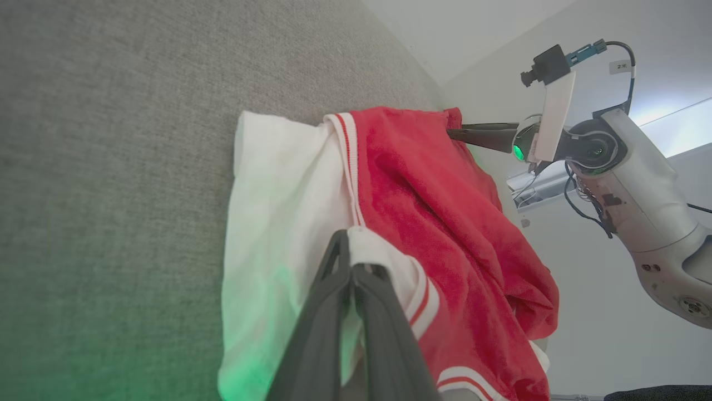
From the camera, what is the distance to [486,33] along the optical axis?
0.62 meters

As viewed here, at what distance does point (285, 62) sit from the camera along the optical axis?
15.8cm

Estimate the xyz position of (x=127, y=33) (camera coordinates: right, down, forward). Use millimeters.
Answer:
(-86, -60, 99)

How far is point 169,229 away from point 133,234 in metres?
0.01

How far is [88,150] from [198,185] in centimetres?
3.3

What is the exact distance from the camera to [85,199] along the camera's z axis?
0.255 ft

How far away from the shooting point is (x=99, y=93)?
8.7cm

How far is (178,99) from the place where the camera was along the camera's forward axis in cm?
10.6

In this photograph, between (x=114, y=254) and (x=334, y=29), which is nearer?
(x=114, y=254)

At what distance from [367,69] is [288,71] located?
102 millimetres

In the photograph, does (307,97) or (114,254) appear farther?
(307,97)

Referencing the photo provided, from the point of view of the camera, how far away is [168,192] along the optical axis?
0.10 meters

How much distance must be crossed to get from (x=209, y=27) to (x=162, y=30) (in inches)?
0.94

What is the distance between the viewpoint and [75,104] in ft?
0.27

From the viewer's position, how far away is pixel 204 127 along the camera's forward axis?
0.11m

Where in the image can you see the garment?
(444, 222)

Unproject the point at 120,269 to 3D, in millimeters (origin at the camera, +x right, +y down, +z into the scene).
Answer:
(-70, 24, 80)

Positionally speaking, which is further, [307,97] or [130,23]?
[307,97]
